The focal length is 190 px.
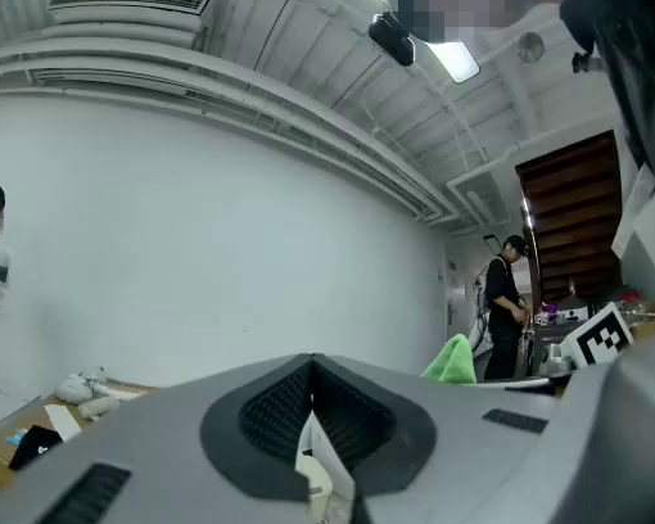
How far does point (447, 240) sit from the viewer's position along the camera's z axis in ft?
11.232

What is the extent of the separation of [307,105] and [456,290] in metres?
3.674

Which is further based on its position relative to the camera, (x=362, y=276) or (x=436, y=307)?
(x=436, y=307)

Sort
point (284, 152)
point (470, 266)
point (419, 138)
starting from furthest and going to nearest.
point (470, 266)
point (419, 138)
point (284, 152)

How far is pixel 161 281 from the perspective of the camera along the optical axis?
35.07 inches

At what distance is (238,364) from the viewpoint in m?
1.061

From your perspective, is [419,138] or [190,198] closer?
[190,198]

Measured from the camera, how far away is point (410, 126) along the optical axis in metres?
1.667

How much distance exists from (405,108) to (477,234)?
2876 mm

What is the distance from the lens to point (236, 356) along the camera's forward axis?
3.500ft

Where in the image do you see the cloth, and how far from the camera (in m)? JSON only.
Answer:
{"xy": [452, 358], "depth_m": 0.195}

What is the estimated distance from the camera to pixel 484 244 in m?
3.776

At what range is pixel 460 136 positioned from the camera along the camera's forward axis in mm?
1676

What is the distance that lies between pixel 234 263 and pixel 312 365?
4.052 ft

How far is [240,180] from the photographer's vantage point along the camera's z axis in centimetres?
130.5

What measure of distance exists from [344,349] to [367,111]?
2107 mm

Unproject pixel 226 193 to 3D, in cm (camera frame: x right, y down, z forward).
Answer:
(-71.3, -49.7, 122.6)

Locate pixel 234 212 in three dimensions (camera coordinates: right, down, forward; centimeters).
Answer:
(-64.8, -35.0, 123.7)
